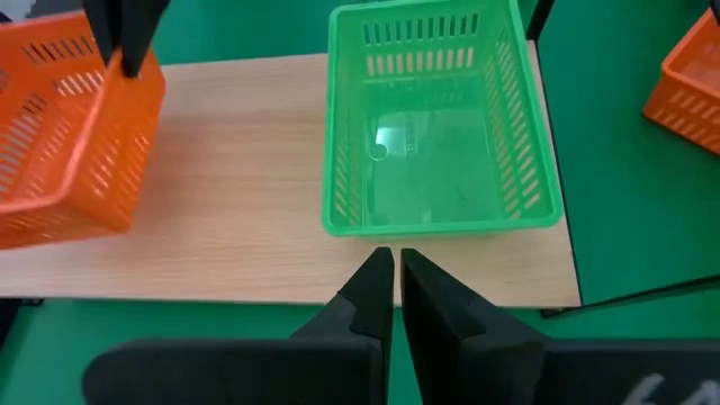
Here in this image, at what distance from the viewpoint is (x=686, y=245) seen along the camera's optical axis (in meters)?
0.241

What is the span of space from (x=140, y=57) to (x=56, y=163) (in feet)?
0.403

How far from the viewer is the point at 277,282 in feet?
0.746

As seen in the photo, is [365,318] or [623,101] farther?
[623,101]

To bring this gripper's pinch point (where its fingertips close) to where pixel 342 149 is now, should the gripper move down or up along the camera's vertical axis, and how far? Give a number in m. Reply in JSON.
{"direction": "up", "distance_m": 0.052}

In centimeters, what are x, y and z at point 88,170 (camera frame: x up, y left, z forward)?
(1.8, 14.2, 18.6)

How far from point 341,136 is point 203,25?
0.279 m

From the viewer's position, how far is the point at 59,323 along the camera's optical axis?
0.285m

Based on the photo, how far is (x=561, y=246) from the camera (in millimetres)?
215

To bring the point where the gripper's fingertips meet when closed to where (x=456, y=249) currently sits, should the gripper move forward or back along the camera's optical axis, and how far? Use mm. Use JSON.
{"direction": "forward", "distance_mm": 113}

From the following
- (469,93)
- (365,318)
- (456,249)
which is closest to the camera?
(365,318)

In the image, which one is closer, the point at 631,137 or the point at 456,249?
the point at 456,249

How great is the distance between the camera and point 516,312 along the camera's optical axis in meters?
0.242

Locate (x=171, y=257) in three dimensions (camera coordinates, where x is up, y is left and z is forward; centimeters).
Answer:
(-3.4, 12.8, 24.3)

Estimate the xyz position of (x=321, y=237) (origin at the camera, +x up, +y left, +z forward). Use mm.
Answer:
(-21, 27, 236)

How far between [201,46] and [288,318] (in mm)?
291

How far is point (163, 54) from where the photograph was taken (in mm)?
375

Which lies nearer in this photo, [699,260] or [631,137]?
[699,260]

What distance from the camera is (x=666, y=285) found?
0.760 feet

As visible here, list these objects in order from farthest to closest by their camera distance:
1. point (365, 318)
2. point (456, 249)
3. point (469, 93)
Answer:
point (469, 93) → point (456, 249) → point (365, 318)

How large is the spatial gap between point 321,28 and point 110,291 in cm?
29.0

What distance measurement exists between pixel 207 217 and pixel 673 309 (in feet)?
1.018

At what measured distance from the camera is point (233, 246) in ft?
0.788

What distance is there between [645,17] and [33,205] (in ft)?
1.530

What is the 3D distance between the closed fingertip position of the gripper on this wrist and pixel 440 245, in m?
0.122

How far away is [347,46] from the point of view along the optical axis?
0.243 metres

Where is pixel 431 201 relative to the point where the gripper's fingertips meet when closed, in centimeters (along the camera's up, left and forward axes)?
(2.2, -3.4, 12.6)
